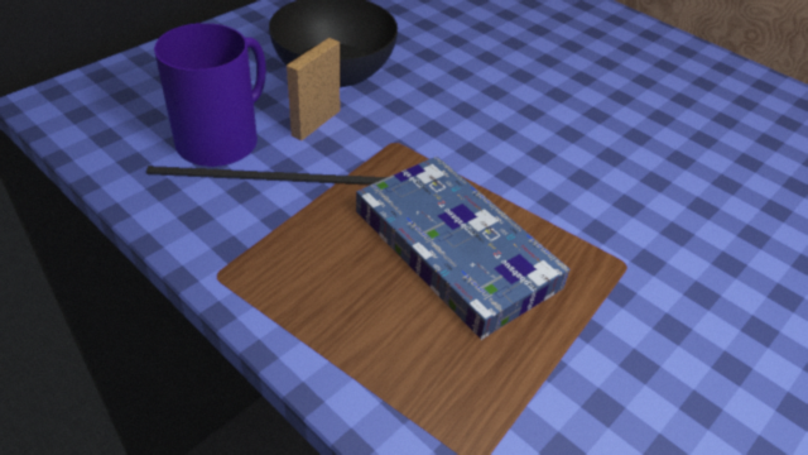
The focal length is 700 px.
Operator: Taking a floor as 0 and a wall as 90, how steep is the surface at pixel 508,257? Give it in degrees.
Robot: approximately 0°
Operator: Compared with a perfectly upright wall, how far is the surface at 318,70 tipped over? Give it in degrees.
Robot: approximately 0°
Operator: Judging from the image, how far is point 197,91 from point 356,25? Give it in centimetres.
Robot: approximately 29.6 cm
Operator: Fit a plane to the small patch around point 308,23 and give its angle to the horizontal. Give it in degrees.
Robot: approximately 62°
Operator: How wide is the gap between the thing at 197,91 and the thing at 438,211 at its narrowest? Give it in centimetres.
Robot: approximately 13.7 cm
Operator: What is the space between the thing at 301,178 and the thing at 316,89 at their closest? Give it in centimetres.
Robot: approximately 5.5 cm
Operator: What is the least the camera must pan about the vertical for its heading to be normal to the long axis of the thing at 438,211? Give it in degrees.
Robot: approximately 53°
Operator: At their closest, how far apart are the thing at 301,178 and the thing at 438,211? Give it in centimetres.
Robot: approximately 1.1 cm
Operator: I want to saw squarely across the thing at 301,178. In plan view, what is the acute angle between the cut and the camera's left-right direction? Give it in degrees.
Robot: approximately 87°
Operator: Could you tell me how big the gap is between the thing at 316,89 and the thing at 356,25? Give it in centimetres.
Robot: approximately 1.2 cm
